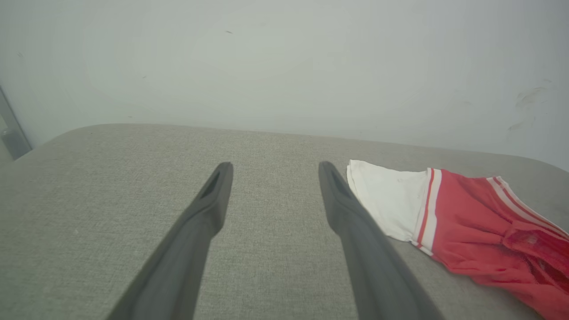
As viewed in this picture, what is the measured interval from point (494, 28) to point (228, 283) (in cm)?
75.8

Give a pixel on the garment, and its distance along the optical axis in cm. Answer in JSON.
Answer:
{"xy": [466, 222], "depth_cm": 23.9}

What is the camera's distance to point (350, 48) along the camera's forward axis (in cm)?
50.3

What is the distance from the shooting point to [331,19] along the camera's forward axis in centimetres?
47.1

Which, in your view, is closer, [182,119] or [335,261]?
[335,261]

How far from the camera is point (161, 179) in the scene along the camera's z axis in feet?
0.889

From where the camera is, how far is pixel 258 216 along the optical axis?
0.770ft

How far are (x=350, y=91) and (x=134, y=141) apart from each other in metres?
0.487

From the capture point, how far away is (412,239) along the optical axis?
228 millimetres

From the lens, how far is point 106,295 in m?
0.159

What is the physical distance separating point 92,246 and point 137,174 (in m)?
0.106

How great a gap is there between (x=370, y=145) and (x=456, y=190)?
0.540 feet

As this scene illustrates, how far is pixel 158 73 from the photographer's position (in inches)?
20.38

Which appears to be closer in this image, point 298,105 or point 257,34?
point 257,34

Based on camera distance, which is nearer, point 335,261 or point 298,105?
point 335,261

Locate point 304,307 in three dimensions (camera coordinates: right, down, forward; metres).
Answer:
(0.018, 0.121, 0.166)

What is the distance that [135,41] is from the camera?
1.569 feet

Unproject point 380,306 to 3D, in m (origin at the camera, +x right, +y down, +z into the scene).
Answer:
(0.024, 0.038, 0.052)
